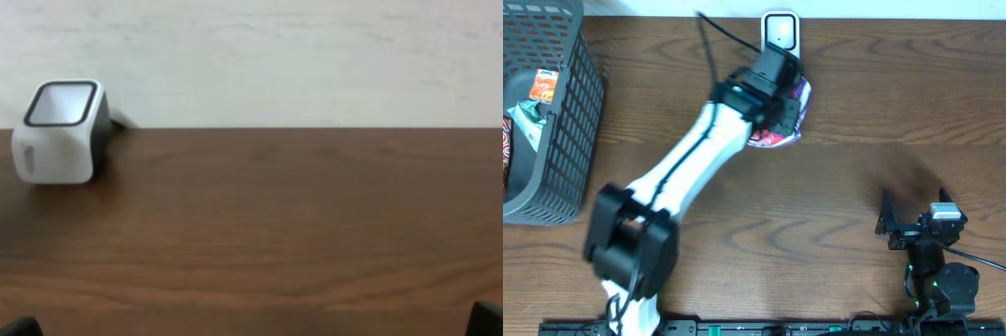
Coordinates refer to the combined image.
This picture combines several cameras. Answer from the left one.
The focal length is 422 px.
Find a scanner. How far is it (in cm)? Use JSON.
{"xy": [64, 134], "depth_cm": 44.7}
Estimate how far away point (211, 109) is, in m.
0.588
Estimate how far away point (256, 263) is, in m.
0.362
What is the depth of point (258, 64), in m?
0.553
